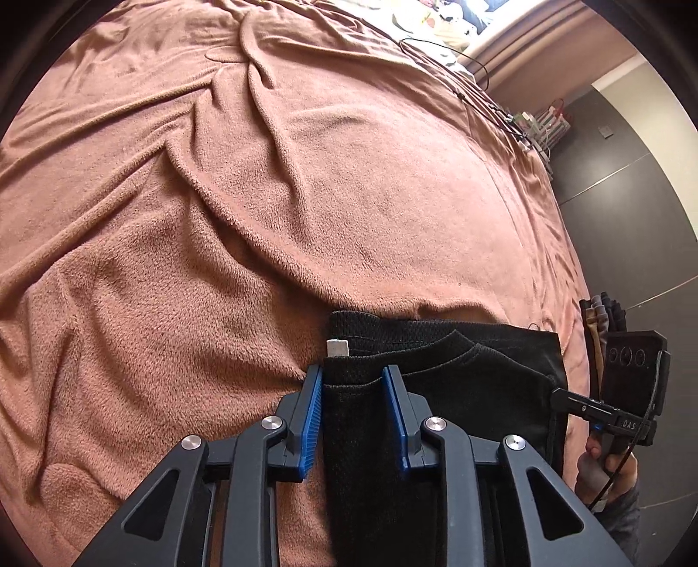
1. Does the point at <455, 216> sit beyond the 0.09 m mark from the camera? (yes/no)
Yes.
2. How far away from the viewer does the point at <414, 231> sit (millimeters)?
176 mm.
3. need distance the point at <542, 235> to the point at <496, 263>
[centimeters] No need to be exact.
24 cm.
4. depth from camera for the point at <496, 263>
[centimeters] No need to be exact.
23 cm.
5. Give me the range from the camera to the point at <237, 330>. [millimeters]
96 mm.
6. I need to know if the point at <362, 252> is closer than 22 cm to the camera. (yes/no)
Yes.
